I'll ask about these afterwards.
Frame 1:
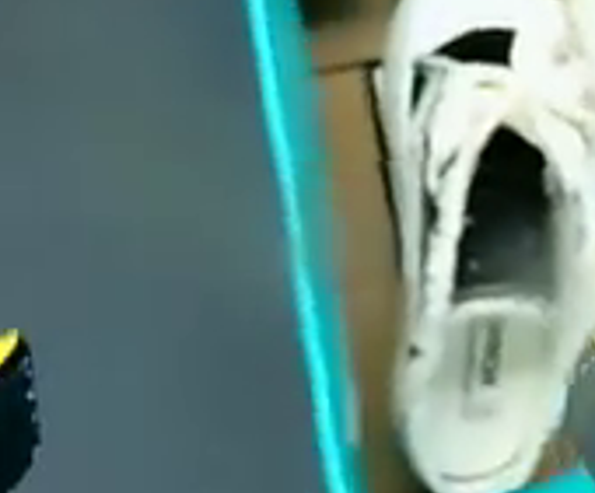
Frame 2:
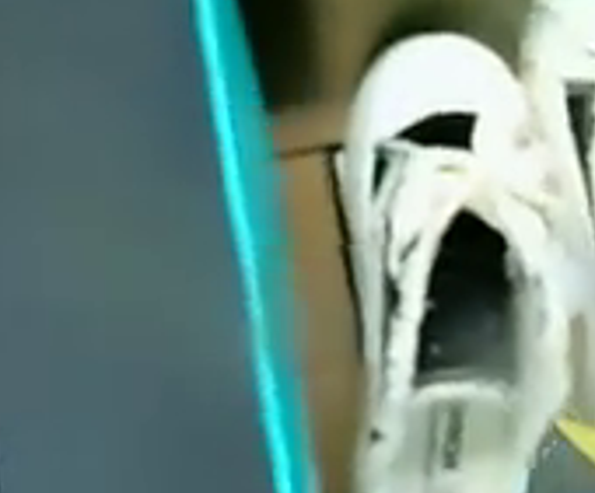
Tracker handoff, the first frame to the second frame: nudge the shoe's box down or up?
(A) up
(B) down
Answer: (B)
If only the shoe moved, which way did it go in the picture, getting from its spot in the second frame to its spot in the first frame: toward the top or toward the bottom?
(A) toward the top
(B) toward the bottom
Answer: (A)
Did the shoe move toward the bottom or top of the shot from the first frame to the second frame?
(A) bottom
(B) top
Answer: (A)
